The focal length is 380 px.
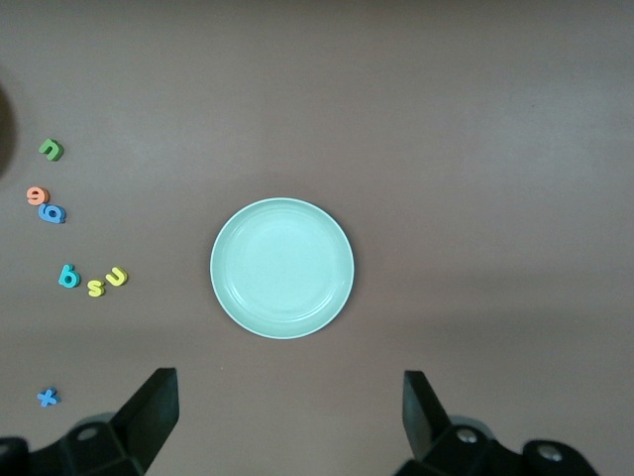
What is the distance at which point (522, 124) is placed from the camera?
52.7cm

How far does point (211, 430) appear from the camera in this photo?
58.9cm

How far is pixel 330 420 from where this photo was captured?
58.3 cm

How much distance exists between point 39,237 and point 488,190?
65.5cm

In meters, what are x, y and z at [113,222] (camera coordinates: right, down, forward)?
(-0.300, -0.025, 0.554)

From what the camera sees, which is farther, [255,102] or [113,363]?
[113,363]

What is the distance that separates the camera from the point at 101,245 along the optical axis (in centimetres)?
55.8

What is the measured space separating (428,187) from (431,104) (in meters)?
0.114

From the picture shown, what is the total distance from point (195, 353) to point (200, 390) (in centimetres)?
5.9

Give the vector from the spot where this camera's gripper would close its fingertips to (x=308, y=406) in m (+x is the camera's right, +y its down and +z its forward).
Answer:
(-0.006, 0.193, 0.417)

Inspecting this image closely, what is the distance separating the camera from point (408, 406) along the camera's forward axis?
0.141 m

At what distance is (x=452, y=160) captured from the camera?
21.03 inches

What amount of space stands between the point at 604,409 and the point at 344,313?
0.419 metres

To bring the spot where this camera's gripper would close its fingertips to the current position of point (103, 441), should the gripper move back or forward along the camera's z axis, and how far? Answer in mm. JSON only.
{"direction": "back", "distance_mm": 61}

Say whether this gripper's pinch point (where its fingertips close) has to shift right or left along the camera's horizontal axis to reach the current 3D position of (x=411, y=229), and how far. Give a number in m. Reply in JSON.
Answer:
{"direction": "right", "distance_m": 0.142}

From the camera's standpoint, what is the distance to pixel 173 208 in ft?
1.804

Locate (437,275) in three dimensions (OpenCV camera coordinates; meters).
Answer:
(0.170, 0.051, 0.553)

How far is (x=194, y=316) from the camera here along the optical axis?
1.864 ft

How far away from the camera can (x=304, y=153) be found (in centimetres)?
53.7

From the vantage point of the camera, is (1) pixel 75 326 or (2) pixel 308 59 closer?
(2) pixel 308 59

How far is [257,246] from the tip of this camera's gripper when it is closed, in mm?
395

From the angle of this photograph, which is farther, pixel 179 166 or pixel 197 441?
pixel 197 441

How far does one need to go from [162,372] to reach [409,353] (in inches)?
19.01

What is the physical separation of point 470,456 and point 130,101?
0.587 metres

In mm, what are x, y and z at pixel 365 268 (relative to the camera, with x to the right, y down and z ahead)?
(66, 41, 554)
